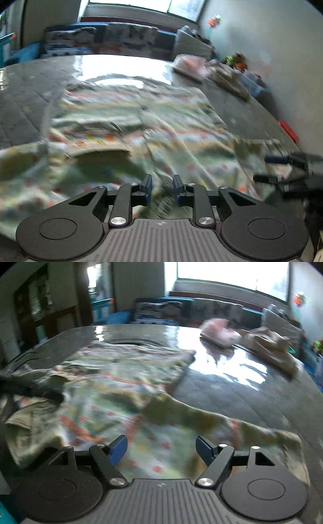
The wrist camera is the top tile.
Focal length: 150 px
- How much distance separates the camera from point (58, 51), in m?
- 1.056 meters
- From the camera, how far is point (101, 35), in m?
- 1.292 meters
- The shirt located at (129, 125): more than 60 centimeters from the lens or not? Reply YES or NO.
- NO
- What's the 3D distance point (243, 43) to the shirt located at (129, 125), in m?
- 2.241 meters
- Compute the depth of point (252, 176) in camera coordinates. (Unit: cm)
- 23.2 centimeters
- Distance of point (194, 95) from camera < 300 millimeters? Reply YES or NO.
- NO
